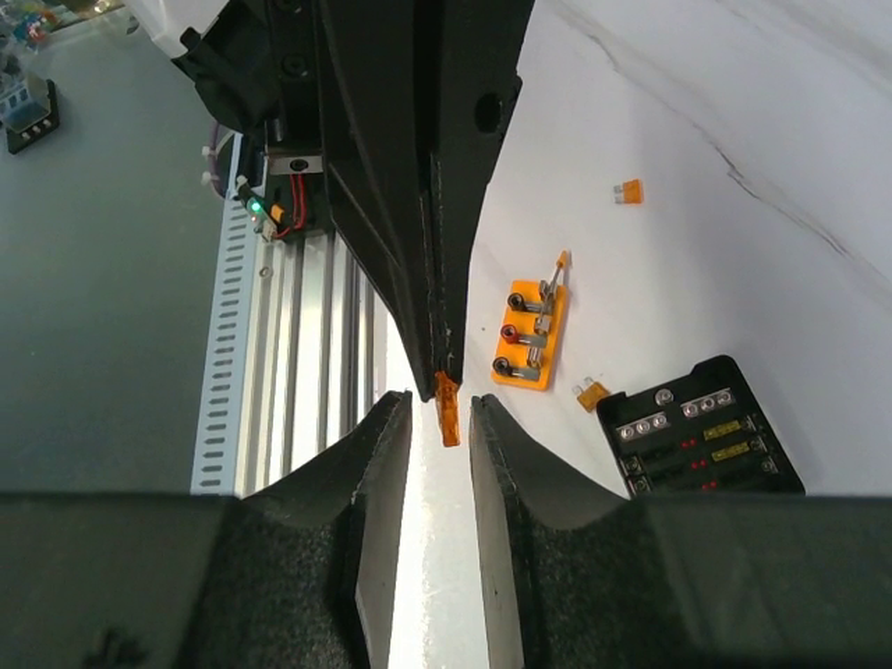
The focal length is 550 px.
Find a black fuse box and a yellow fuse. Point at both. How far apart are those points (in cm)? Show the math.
Black fuse box: pixel (694, 432), depth ≈ 31.8 cm
Yellow fuse: pixel (595, 390), depth ≈ 36.4 cm
Difference in the image plane ≈ 5.0 cm
Depth difference = 36.4 − 31.8 = 4.6 cm
Total distance = √(difference in the image plane² + depth difference²) = √(5.0² + 4.6²) = 6.8 cm
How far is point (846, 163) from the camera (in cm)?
36.9
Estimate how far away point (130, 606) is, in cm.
3.0
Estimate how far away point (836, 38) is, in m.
0.402
